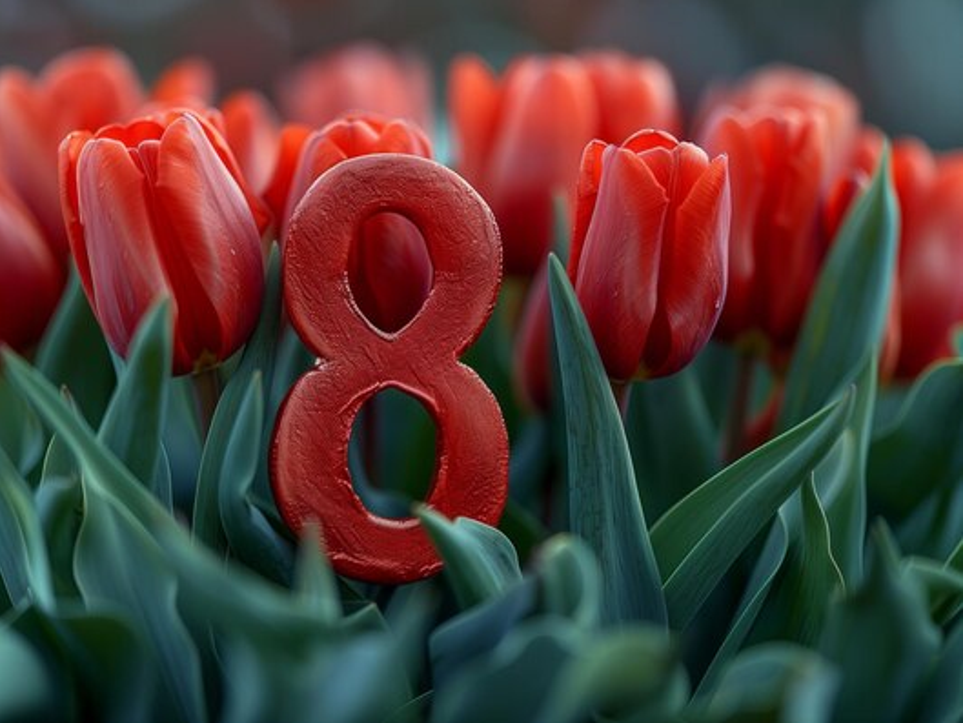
Query: Determine whether the tulip petal seen at <206, 244> or the number 8 figurine is larger by longest dimension. Return JSON.
Result: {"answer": "number 8 figurine"}
Query: Can you estimate how wide the tulip stem seen at <739, 407> actually is? [centimeters] Return JSON.
Result: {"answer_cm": 0.5}
Query: Judging from the image, how far is the number 8 figurine seen at <388, 365> from the tulip petal seen at <206, 244>? [centimeters] Return JSON.
Result: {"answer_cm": 5.6}
